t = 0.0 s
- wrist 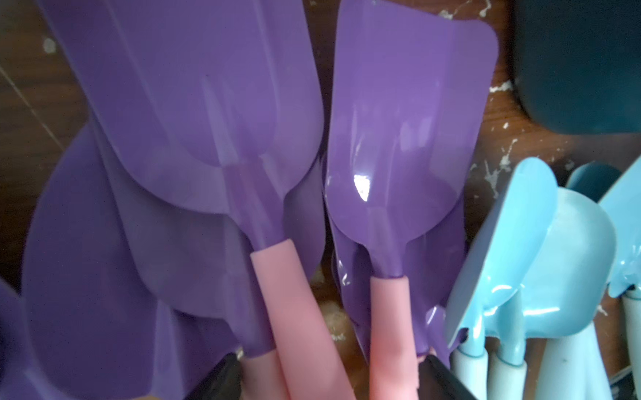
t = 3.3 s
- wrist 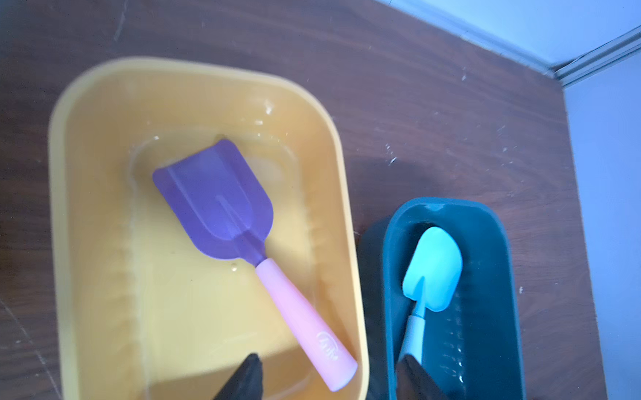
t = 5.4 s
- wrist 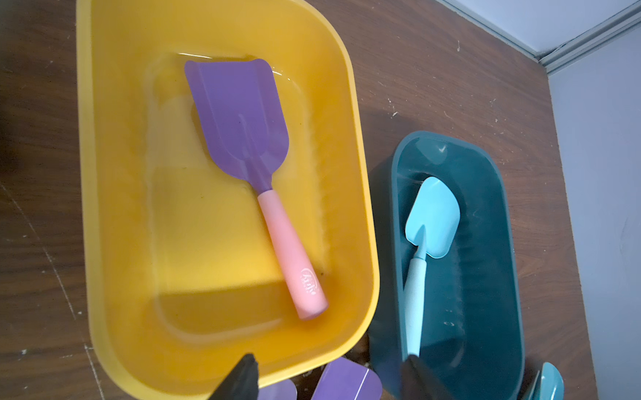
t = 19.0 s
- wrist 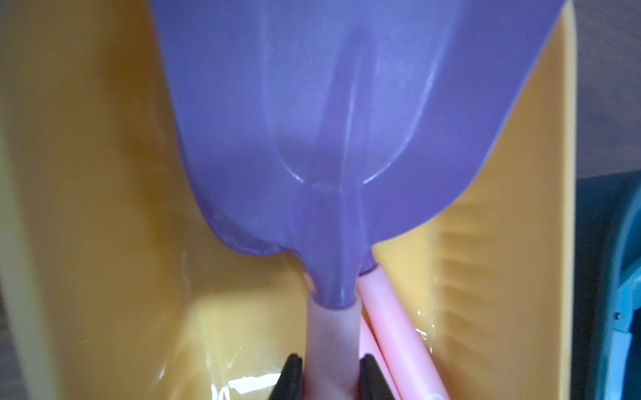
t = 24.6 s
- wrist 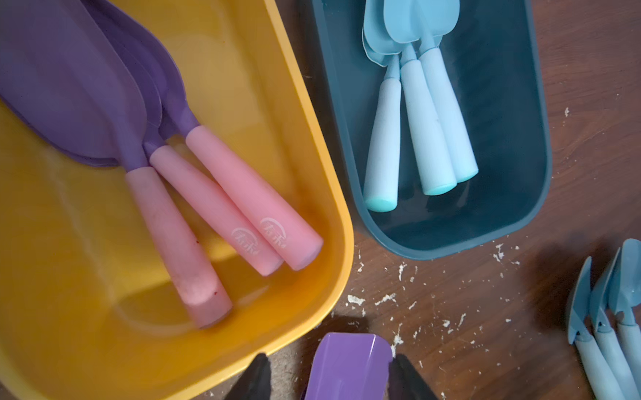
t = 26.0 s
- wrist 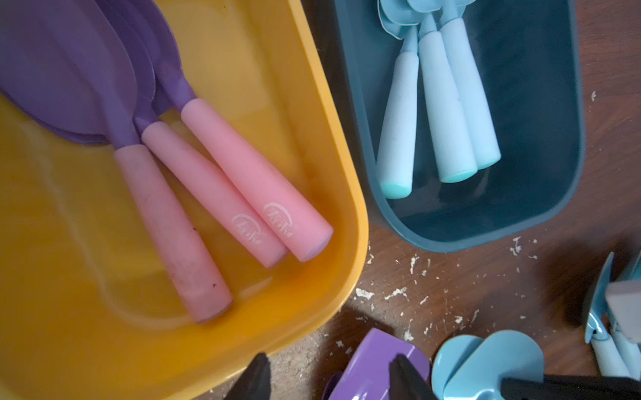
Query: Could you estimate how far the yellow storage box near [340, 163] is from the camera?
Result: Around 4.8 inches.
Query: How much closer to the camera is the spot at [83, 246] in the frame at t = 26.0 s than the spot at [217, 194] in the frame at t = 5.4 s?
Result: 2.3 inches.
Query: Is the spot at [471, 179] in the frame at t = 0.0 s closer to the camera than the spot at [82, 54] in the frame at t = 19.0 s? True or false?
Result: False.
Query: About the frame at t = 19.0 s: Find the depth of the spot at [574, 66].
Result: Around 3.3 inches.
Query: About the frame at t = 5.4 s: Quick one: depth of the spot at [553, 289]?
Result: Around 16.8 inches.
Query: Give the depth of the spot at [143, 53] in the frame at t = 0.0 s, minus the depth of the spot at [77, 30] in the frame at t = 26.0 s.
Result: -1.8 inches.
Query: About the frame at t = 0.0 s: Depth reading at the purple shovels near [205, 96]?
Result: Around 3.6 inches.
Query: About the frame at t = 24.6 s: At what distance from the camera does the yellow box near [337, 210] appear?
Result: Around 5.4 inches.
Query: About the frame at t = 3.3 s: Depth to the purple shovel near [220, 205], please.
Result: Around 7.4 inches.
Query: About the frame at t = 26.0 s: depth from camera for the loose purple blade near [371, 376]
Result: Around 7.0 inches.
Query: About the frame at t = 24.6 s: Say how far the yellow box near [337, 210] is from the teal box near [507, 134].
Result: Around 7.0 inches.
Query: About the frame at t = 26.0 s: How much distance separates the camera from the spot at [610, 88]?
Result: Around 10.8 inches.
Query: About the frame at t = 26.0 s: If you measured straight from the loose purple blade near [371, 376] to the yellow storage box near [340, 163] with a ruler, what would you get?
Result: Around 6.1 inches.
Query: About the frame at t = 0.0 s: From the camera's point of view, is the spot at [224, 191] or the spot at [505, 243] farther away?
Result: The spot at [505, 243].
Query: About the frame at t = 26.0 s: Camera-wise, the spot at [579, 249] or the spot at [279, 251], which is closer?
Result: The spot at [279, 251].
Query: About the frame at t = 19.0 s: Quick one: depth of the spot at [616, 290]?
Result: Around 3.9 inches.
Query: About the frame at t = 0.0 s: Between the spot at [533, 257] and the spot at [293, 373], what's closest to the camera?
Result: The spot at [293, 373].
